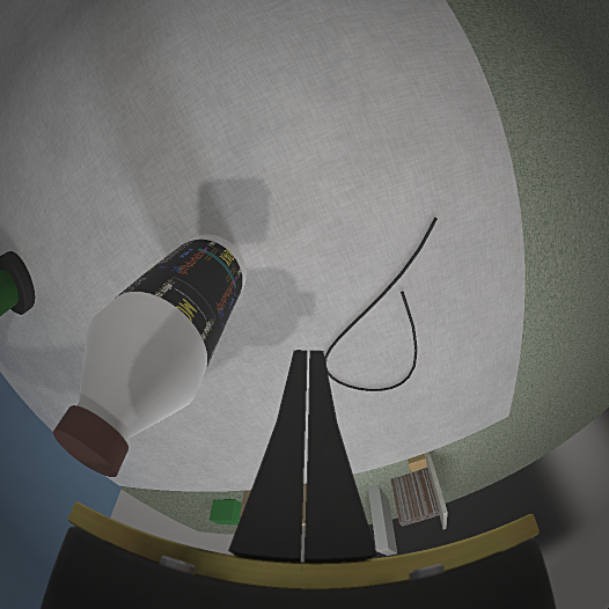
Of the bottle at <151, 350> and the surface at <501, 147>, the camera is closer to the bottle at <151, 350>.
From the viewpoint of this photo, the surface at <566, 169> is 0.873m away.
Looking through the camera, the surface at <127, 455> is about 0.413m away.
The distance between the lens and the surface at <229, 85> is 0.149m.
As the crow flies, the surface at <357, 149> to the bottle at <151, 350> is 0.185m.
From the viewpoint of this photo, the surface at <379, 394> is 0.295m away.
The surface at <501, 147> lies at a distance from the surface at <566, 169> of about 1.627m.
